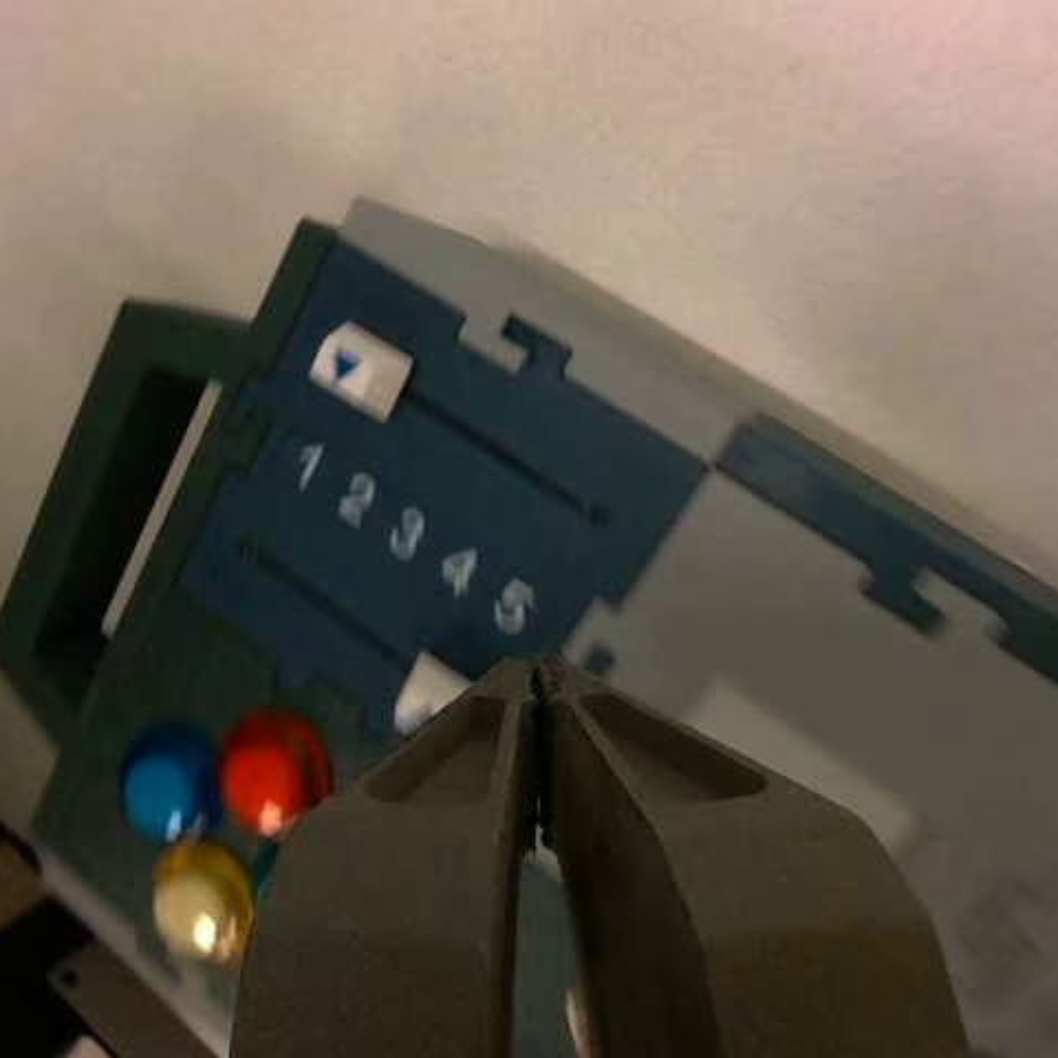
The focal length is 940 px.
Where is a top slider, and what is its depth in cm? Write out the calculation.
Location: (360, 373)
Endpoints: (344, 399), (379, 338)
Span in pixels = sqrt((379 - 344)^2 + (399 - 338)^2) = 70 px
Actual span: about 1.6 cm
Distance from the camera = focal length * actual span / span in pixels = 940 * 1.6 / 70 = 21.5 cm
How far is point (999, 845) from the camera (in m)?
0.184
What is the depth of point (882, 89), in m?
0.249
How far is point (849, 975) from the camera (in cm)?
6.9
